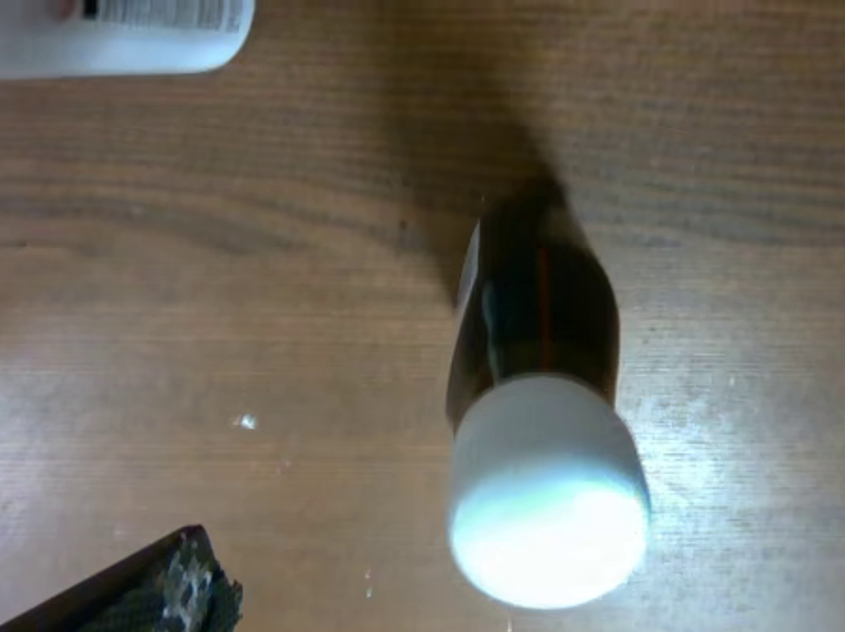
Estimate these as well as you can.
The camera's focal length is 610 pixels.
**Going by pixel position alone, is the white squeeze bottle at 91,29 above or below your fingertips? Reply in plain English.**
In the photo, the white squeeze bottle at 91,29 is above the fingertips.

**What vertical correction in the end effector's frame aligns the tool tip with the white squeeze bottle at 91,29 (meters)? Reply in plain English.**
Move 0.075 m up.

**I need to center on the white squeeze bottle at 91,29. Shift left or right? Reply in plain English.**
I'd say left.

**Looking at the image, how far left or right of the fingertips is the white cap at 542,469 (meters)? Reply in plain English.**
Just about 0.005 m right.

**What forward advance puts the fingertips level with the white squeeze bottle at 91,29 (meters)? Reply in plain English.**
Roughly 0.030 m.

